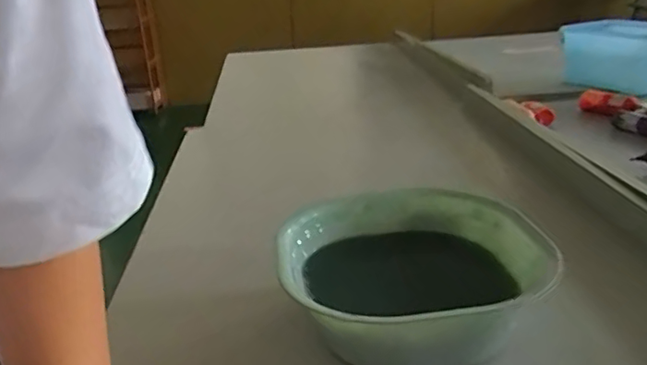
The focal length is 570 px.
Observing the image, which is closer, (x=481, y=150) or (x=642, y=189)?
(x=642, y=189)

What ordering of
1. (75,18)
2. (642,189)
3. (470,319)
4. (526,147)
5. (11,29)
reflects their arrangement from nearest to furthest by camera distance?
(11,29) < (75,18) < (470,319) < (642,189) < (526,147)

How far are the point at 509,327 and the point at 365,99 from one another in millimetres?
1730

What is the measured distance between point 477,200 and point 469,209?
0.043 feet

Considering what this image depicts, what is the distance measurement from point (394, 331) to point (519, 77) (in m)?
1.288

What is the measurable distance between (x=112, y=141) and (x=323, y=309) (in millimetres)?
243

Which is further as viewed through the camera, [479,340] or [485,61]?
[485,61]

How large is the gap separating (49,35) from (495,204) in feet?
1.545

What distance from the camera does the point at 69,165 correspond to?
0.255 metres

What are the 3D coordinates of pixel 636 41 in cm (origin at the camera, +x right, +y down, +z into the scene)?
(62.6, -28.2, 119.9)

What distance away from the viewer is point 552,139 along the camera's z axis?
88.2 cm

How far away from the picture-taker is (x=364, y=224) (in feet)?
2.020

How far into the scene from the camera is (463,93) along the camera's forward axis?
1231mm

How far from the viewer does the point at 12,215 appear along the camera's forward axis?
0.247m

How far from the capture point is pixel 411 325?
439 millimetres

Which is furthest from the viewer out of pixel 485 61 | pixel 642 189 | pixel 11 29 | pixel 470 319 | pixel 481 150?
pixel 485 61

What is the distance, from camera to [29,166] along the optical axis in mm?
243

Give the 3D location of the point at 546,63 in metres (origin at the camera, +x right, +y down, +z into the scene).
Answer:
(0.553, -0.294, 1.468)

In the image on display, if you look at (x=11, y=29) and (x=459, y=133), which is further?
(x=459, y=133)

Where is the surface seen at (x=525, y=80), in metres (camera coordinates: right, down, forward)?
(0.529, -0.265, 1.546)

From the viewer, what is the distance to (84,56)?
247mm

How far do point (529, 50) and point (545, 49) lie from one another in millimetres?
53

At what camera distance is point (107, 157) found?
268mm
